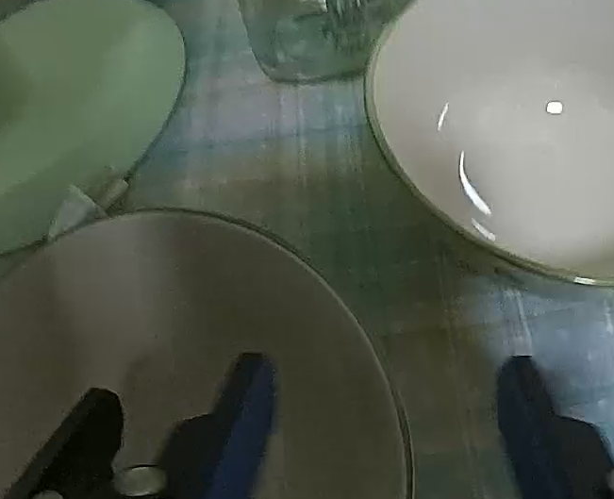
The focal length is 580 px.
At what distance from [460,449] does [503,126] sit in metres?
0.108

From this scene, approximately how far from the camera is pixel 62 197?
0.234m

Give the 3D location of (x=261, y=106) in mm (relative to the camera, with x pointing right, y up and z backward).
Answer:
(-21, 64, -254)

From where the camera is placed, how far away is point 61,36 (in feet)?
0.907

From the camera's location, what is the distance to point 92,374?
0.153 m

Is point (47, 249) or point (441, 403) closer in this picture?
point (47, 249)

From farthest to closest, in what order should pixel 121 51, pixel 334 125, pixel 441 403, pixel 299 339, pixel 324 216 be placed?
pixel 121 51, pixel 334 125, pixel 324 216, pixel 441 403, pixel 299 339

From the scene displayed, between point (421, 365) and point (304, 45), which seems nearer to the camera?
point (421, 365)

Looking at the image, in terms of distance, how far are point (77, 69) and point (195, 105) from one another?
64 mm

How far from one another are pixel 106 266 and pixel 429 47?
11.6 centimetres

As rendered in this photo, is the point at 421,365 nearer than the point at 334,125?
Yes

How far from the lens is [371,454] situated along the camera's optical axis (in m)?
0.111

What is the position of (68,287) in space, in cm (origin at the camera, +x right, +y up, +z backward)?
(-6.5, -1.0, -14.8)

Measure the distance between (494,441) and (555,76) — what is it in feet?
0.413

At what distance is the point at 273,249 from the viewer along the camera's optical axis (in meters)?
0.134

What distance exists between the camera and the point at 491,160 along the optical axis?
18.6 cm

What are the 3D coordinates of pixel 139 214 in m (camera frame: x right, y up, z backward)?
(-0.044, 0.009, -0.147)

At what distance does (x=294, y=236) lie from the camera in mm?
218

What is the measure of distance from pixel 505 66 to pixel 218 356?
0.432 ft

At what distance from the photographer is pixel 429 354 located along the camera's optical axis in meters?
0.187

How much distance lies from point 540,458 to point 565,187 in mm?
125

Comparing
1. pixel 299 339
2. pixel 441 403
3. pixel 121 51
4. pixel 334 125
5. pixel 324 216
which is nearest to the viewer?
pixel 299 339

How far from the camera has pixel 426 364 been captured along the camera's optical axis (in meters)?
0.186
